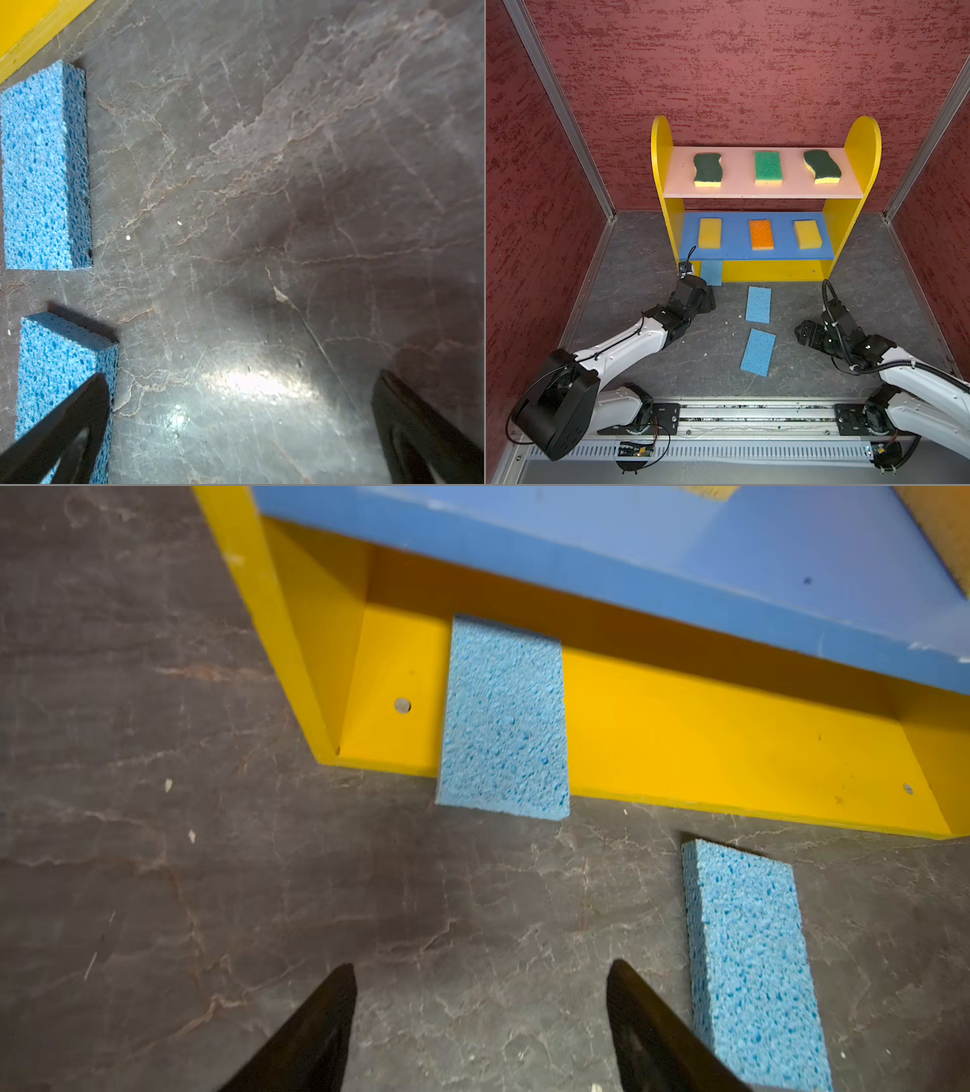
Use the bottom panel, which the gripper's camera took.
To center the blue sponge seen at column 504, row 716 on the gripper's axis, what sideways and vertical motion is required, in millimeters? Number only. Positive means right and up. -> [+16, +31]
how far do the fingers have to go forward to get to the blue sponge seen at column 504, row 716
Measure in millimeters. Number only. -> 139
